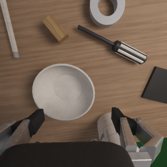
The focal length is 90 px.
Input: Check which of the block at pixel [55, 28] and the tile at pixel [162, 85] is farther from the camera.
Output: the tile
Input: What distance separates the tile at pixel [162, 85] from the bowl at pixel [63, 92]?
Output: approx. 0.225 m
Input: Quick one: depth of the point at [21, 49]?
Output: approx. 0.194 m
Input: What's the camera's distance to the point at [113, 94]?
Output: approx. 0.218 m
